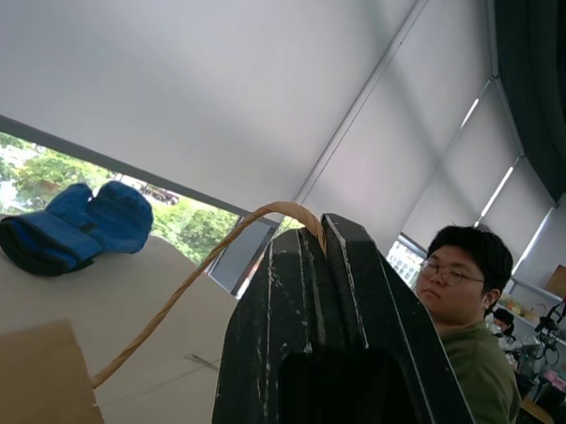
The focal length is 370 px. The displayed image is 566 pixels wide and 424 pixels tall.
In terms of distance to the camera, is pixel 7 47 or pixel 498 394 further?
pixel 498 394

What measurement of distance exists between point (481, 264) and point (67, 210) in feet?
2.76

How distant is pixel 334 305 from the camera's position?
0.219 feet

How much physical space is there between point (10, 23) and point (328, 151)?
44.29 inches

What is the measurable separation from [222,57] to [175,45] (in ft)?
0.46

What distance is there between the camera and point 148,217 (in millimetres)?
721

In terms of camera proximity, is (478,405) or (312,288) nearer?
(312,288)

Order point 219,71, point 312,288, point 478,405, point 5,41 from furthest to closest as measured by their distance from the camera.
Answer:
point 219,71 > point 478,405 > point 5,41 > point 312,288

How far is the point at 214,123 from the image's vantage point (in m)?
0.97

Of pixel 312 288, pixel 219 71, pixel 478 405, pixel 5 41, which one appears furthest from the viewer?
pixel 219 71

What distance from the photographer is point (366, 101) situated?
1540 millimetres

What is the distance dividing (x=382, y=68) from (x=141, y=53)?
41.93 inches

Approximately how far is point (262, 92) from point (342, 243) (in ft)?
3.45

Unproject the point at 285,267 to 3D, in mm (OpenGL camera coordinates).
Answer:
(1, -11, -73)

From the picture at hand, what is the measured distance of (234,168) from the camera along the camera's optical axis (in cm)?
110.7

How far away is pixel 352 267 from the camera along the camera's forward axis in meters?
0.07

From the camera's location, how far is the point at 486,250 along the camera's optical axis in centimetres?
82.8

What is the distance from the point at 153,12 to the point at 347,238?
817 millimetres

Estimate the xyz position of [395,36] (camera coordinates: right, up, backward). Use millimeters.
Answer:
(455, 710, -1477)

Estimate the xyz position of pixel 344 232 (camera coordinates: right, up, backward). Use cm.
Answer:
(1.3, -0.4, -8.1)

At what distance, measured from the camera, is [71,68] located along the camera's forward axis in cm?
65.2

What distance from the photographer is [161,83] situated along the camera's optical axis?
0.81 metres

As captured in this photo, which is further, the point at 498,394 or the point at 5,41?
the point at 498,394
